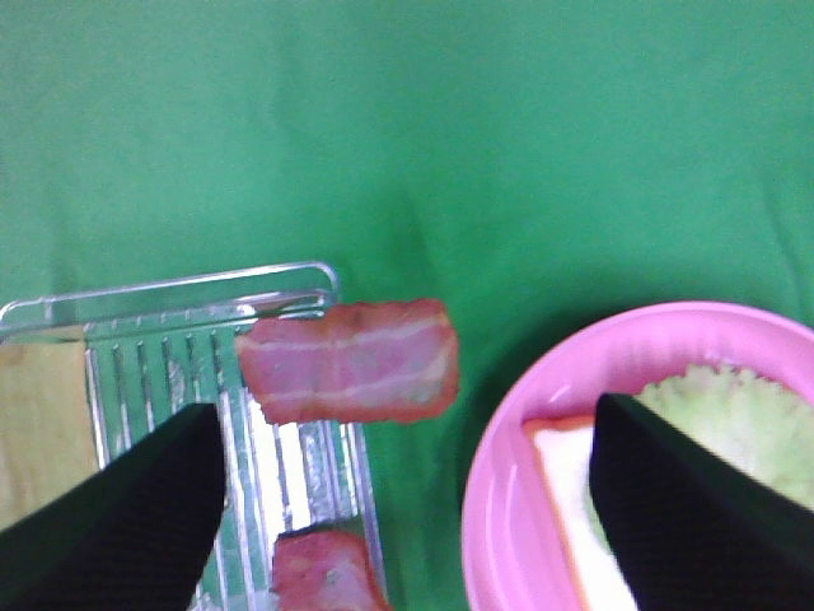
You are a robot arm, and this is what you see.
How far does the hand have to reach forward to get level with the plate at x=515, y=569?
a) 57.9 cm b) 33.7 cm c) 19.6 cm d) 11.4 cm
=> d
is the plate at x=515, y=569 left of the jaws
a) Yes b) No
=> b
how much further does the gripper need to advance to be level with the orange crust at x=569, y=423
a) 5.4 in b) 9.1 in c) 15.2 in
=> a
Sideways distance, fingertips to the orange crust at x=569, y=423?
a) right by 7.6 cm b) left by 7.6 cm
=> a
